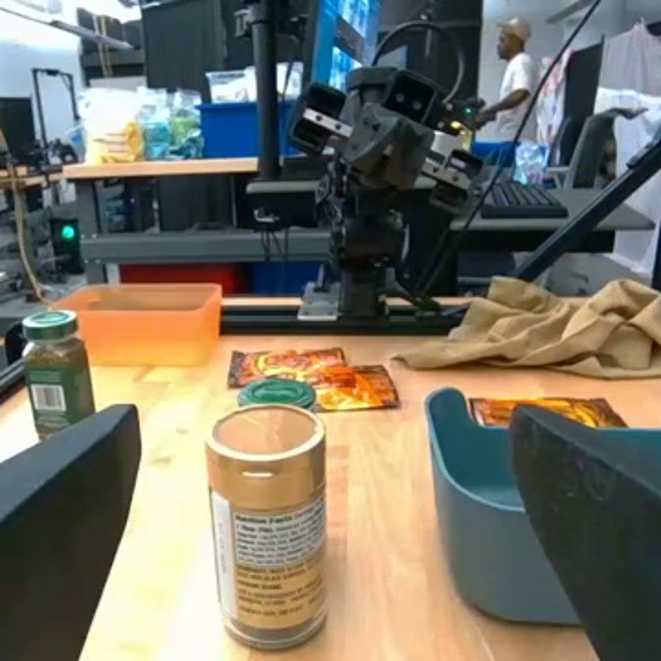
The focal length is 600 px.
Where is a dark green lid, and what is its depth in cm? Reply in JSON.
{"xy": [50, 324], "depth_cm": 49.1}
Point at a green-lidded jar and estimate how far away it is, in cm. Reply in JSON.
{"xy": [57, 379], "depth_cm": 49.9}
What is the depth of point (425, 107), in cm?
58.6
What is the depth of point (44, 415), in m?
0.510
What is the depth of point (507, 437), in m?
0.404
